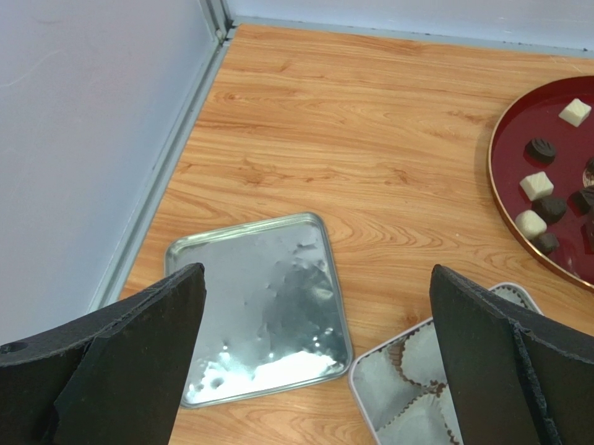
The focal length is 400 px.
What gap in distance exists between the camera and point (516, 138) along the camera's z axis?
49.1 cm

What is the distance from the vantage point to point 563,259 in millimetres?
415

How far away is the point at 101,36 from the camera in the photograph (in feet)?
1.502

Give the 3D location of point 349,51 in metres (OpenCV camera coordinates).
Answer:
(0.080, -0.256, 0.597)

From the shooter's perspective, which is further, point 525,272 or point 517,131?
point 517,131

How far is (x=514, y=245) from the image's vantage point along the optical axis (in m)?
0.434

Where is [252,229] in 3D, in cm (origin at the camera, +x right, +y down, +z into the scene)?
(-5.1, 0.8, 47.7)

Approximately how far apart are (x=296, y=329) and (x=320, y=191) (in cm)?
17.0

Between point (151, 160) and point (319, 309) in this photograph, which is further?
point (151, 160)

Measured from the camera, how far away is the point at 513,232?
0.431m

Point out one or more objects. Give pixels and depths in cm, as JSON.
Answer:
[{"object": "table", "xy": [364, 139], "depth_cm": 52.0}]

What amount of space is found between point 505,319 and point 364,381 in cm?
31.7

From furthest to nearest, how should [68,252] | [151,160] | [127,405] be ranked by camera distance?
[151,160]
[68,252]
[127,405]

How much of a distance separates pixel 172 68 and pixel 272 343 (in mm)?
424

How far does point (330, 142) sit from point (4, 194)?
35.3 centimetres

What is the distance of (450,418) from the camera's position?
339mm

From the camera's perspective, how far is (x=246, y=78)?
59.5 cm

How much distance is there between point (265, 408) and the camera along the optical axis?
392 millimetres
